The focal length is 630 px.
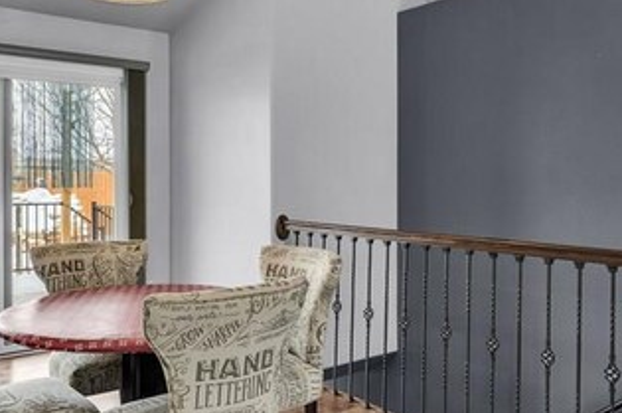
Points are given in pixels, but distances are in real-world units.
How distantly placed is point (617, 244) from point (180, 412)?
9.61 feet

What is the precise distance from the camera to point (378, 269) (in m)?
4.60

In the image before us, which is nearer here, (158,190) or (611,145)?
(611,145)

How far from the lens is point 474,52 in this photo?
429 centimetres

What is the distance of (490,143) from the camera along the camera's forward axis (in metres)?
4.24

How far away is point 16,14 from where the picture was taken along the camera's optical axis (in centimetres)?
423

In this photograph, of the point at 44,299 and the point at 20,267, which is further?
the point at 20,267

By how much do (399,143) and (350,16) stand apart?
99 cm

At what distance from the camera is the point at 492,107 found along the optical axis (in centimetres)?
422

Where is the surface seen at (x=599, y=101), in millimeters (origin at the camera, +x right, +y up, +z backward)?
(1688, 619, -3739)

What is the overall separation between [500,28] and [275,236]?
202 cm

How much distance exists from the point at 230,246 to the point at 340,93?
1277 mm

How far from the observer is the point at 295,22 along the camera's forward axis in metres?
3.99

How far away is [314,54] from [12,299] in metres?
2.69

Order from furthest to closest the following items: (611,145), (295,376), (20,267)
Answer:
1. (20,267)
2. (611,145)
3. (295,376)

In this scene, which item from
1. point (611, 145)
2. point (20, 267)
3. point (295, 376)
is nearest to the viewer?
point (295, 376)

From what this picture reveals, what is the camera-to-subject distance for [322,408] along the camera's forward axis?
3.43 meters

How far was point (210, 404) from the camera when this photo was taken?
1.66 meters

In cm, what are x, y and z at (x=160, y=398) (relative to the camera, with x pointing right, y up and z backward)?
(-49, -62, -208)

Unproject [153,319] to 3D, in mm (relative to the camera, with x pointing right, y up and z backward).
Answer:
(-388, -274, -1549)

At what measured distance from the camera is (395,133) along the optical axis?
468 centimetres

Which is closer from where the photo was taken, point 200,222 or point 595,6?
point 595,6

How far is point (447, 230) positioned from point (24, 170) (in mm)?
2993
